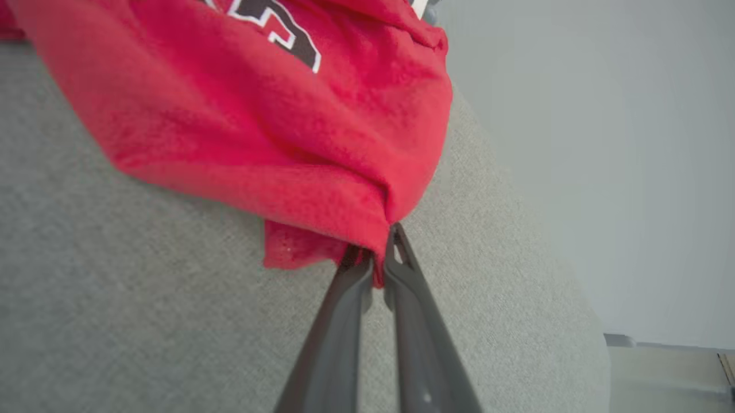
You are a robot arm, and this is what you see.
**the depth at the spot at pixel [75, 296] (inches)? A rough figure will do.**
4 inches

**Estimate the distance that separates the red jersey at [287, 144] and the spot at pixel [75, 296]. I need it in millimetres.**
92 millimetres

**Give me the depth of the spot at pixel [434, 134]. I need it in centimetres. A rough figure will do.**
15 centimetres

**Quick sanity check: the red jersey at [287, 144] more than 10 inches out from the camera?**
no

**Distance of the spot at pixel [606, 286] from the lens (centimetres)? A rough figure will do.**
65 centimetres

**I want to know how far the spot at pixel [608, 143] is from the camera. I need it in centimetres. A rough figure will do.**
48 centimetres

